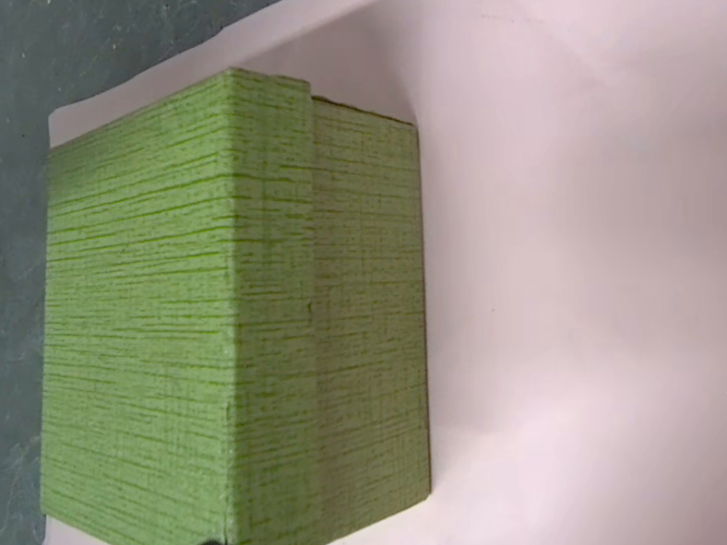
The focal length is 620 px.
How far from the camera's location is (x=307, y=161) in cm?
18.9

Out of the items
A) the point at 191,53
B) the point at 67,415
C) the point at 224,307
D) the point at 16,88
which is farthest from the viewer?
the point at 16,88

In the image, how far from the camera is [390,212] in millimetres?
217

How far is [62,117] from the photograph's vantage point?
47.6 centimetres

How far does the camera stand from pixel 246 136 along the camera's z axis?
0.589 ft

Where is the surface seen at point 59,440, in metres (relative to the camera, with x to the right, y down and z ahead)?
(-0.102, 0.054, 0.259)

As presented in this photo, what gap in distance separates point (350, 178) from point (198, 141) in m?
0.045

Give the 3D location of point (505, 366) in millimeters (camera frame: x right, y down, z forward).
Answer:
(47, 29, 201)

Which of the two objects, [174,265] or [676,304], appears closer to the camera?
[676,304]

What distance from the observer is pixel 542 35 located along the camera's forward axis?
7.40 inches

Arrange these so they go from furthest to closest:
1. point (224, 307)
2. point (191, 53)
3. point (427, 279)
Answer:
1. point (191, 53)
2. point (427, 279)
3. point (224, 307)

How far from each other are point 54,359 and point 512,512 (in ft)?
0.574

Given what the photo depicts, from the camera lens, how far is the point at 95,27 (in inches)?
17.78

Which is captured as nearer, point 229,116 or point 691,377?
point 691,377

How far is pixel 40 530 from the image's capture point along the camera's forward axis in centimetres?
50.4

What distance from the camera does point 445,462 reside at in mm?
221

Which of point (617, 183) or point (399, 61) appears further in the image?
point (399, 61)

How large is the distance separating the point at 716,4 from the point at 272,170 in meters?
0.129

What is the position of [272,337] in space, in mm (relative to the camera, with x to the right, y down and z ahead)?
(-22, 16, 181)

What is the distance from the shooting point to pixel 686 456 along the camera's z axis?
15.5cm

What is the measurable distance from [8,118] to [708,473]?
0.587 meters

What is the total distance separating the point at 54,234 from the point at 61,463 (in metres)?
0.078

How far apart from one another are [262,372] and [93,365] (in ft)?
0.282
